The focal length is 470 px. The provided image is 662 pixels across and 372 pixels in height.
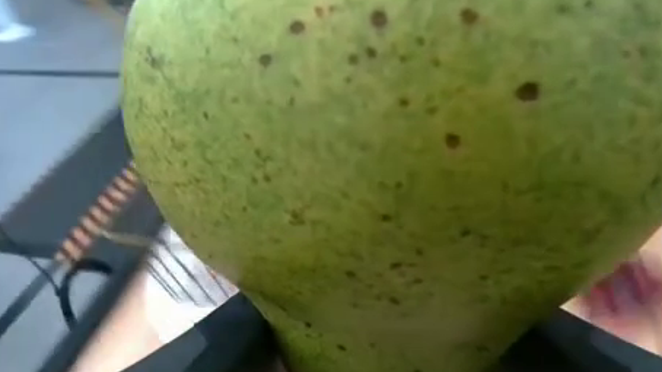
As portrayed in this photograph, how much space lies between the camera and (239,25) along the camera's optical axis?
0.160 ft

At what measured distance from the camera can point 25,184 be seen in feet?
7.613

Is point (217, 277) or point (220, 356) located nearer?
point (220, 356)

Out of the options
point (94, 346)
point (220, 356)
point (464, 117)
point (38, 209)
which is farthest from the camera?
point (38, 209)

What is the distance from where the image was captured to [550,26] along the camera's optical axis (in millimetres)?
42

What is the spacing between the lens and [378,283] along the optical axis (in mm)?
58

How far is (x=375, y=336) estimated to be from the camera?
0.218 ft

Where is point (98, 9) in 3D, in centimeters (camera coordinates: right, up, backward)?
(-203.0, 153.6, -421.0)

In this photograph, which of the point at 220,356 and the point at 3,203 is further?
the point at 3,203

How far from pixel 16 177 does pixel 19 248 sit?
22.95 inches

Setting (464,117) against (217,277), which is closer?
(464,117)

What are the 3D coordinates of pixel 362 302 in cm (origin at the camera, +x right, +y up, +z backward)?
(0.4, -1.5, -6.1)

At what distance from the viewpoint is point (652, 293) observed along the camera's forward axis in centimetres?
39.9

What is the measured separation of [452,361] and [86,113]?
312.1cm

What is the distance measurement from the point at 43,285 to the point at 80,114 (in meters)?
1.373

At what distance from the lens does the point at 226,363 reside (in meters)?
0.063

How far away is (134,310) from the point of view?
50.8 cm

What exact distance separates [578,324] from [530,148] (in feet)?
0.145

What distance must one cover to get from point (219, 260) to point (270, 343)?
0.069 ft

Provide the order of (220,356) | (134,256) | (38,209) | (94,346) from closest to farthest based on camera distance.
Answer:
1. (220,356)
2. (94,346)
3. (134,256)
4. (38,209)

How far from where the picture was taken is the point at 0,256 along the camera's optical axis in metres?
1.953

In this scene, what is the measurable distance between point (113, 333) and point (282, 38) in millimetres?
523

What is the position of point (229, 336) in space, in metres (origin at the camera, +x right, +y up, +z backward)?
(-0.016, -0.023, -0.072)
